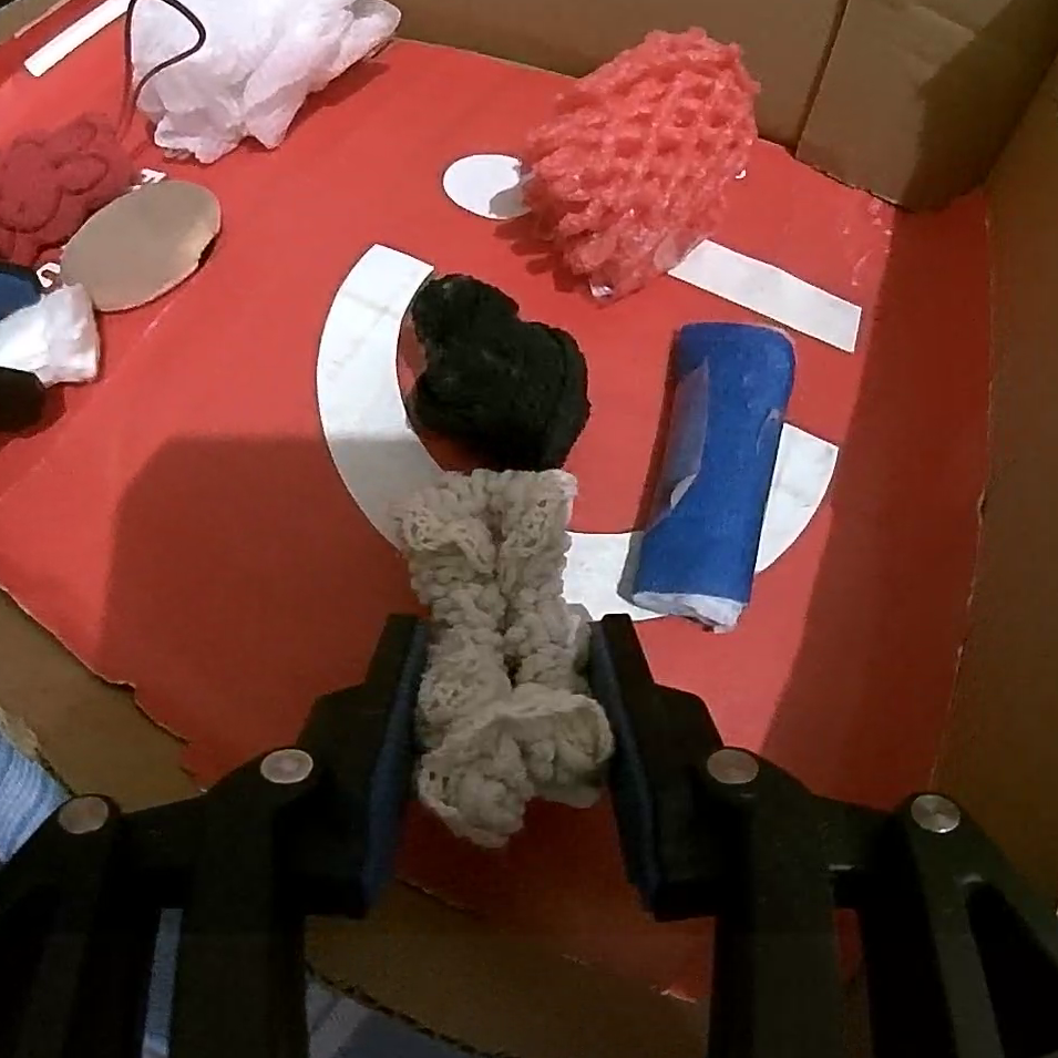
Q1. how wide the blue cloth roll at (732,372) is?
1) 1.1 cm 2) 2.4 cm 3) 5.1 cm 4) 10.8 cm
A1. 2

Q2. Between the beige knitted scrunchie at (511,727) and the blue cloth roll at (732,372), what's the distance?
1) 21.3 cm 2) 4.5 cm 3) 9.8 cm 4) 2.1 cm
A2. 3

Q3. closer one? the beige knitted scrunchie at (511,727) / the blue cloth roll at (732,372)
1) the beige knitted scrunchie 2) the blue cloth roll
A3. 1

